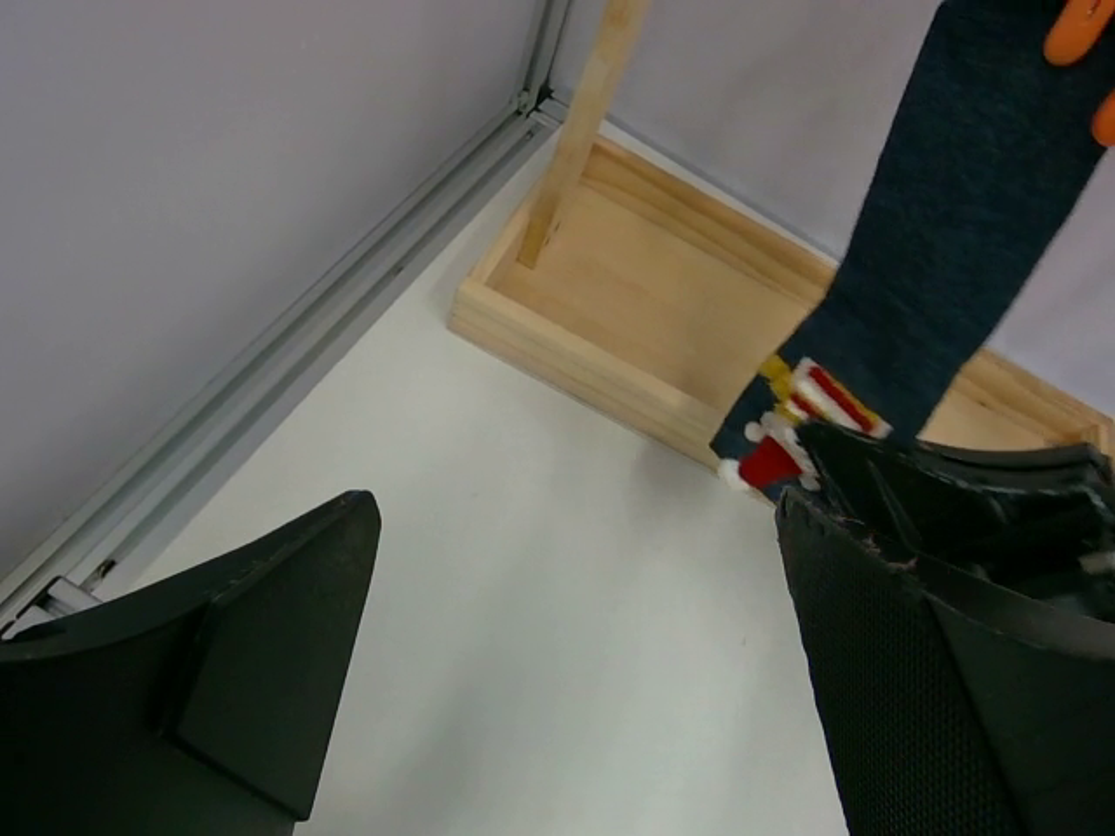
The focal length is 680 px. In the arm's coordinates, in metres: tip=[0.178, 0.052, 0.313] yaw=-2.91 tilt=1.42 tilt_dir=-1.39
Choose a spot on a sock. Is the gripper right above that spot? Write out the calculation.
Sock: at (988, 157)
Where the gripper would land: (423, 707)
Error right in the picture ≈ 0.157 m
Error up in the picture ≈ 0.155 m
Picture right, in the arm's axes = (cos(yaw), sin(yaw)) = (cos(-2.91), sin(-2.91)) = (-0.973, -0.230)
Picture up, in the arm's axes = (-sin(yaw), cos(yaw)) = (0.230, -0.973)
Move = error right * picture right + error up * picture up = 0.157 * (-0.973, -0.230) + 0.155 * (0.230, -0.973) = (-0.117, -0.187) m
New position = tip + move = (0.178, 0.052) + (-0.117, -0.187) = (0.061, -0.135) m
Length of the move = sqrt((-0.117)^2 + (-0.187)^2) = 0.221 m
Lined up (within 0.02 m)? 0.221 >= 0.02, so no
